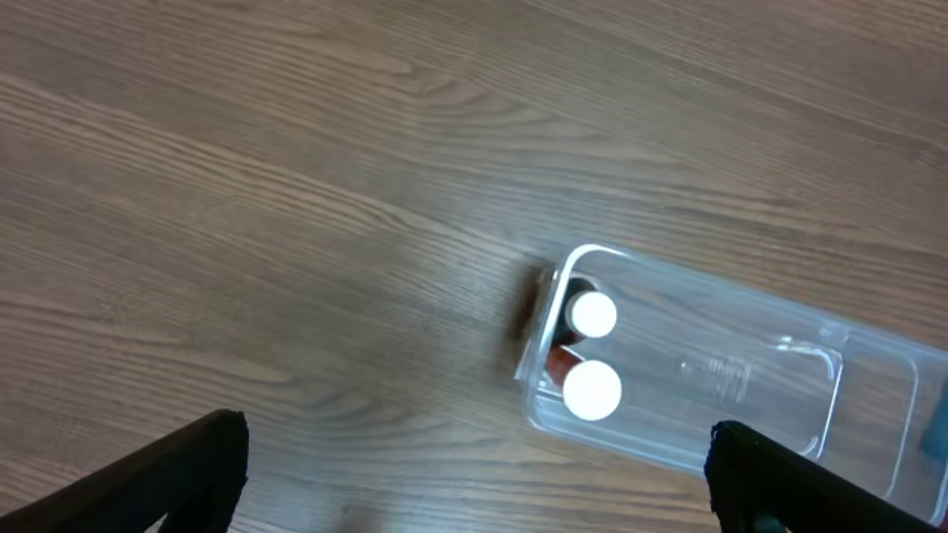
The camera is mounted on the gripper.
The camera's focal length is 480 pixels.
Lateral offset, tool tip to the container near (722,353)? Round it. Write numbers in words.
Twenty-two centimetres right.
Tell me whether the jaws would still fall short of the container near (722,353) once pushed 17 centimetres along their axis.
Yes.
